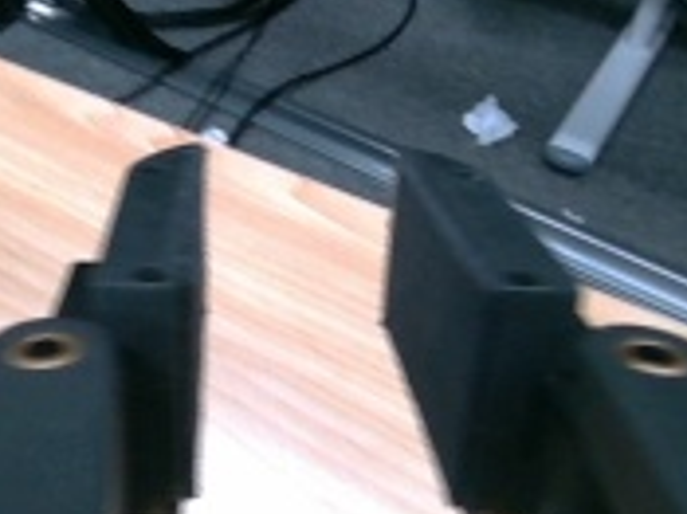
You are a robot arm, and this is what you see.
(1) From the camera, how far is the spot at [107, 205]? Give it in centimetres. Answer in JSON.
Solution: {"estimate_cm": 37.3}
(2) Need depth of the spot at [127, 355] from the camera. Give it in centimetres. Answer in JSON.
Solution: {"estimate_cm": 7.4}
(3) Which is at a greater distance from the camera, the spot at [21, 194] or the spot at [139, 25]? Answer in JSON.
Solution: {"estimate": "spot at [139, 25]"}
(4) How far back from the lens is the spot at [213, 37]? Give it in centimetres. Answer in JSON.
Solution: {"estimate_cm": 152.0}
